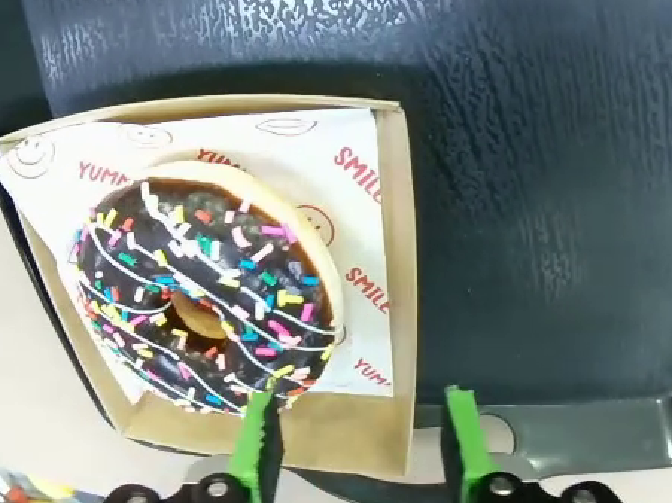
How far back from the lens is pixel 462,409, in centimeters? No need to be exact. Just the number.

12

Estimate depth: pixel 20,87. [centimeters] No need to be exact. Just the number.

17

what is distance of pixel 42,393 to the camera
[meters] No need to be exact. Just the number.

0.28

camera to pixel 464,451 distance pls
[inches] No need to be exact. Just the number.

4

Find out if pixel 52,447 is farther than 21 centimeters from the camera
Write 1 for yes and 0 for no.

1

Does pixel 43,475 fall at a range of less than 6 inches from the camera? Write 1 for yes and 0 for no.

0

